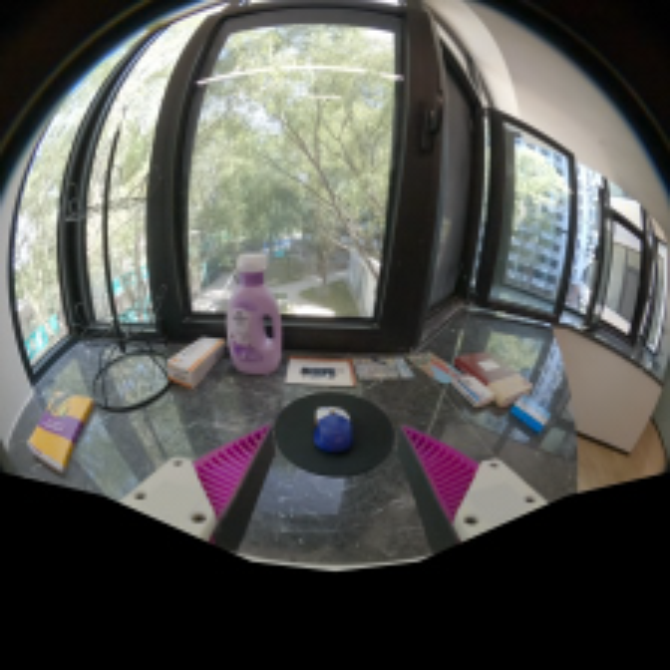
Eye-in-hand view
Operator: How far into the scene is the spot at pixel (453, 240), counting from the camera? Tell me briefly.
Robot: 976mm from the camera.
Operator: How far into the scene is the spot at pixel (548, 252), counting from the camera? Tell me briefly.
Robot: 1045mm from the camera.
Operator: How far into the scene is the spot at pixel (148, 465), counting from the camera? Tell me briefly.
Robot: 307mm from the camera.
Operator: How far into the scene is the spot at pixel (168, 285), counting from the camera? Tell me briefly.
Robot: 586mm from the camera.
Operator: How far into the scene is the spot at pixel (222, 468), counting from the camera? Tell me briefly.
Robot: 99mm from the camera.
Operator: How far into the scene is the spot at pixel (270, 115), counting from the camera? Tell me briefly.
Robot: 460mm from the camera.
